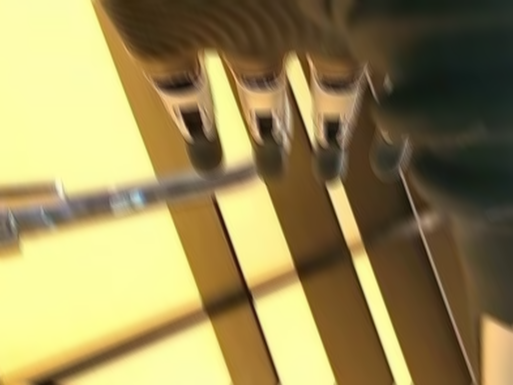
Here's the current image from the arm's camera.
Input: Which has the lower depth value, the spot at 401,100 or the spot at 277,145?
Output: the spot at 401,100
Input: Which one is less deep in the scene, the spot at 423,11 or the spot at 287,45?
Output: the spot at 423,11
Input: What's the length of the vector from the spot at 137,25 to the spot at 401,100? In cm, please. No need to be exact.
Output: approx. 5 cm
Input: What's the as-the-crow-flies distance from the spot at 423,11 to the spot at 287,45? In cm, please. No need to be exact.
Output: approx. 3 cm
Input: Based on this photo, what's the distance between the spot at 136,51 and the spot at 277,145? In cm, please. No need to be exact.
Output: approx. 9 cm
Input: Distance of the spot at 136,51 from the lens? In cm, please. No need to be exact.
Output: approx. 10 cm
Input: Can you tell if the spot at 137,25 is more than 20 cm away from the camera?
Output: no
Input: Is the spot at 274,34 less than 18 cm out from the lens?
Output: yes
